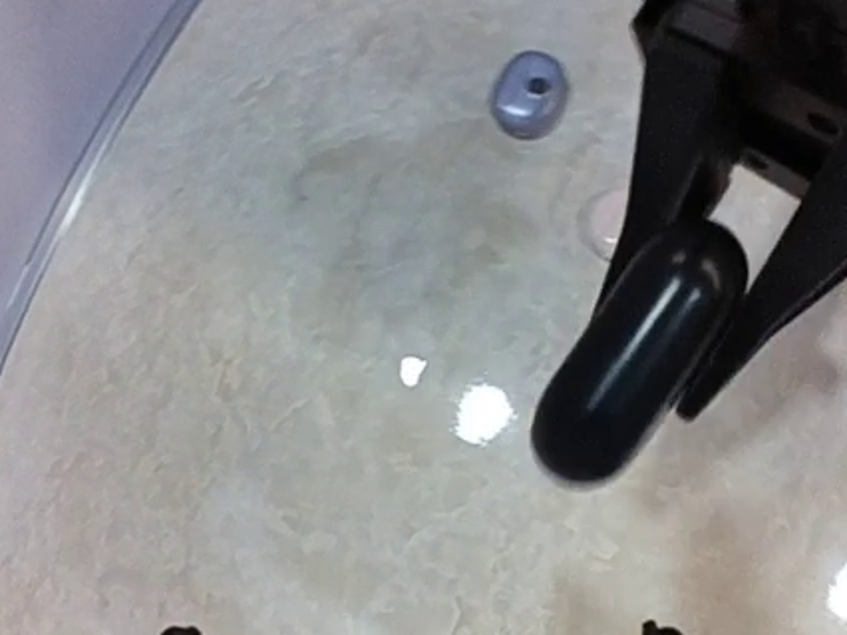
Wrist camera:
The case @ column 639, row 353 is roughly 2.4 cm across.
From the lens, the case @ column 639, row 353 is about 13.1 cm away.
